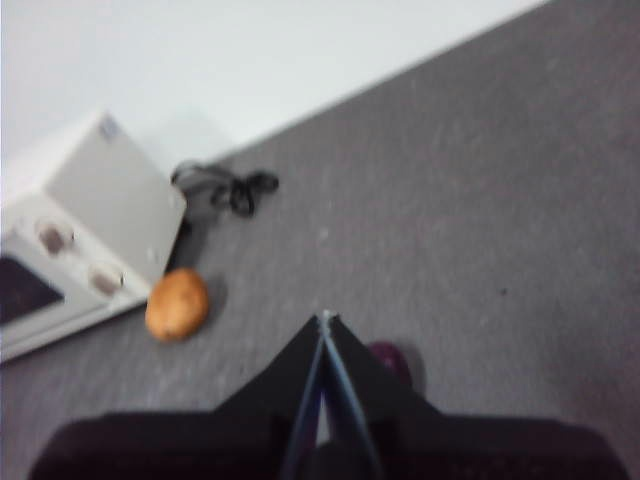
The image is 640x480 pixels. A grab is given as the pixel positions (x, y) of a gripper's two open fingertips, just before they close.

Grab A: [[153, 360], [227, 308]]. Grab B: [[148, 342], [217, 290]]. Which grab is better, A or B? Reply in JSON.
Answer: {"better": "B", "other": "slips"}

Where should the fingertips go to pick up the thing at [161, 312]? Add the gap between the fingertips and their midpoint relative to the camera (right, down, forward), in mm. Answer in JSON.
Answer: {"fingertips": [[157, 343], [203, 277]], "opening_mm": 90, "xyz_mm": [-163, 78, 502]}

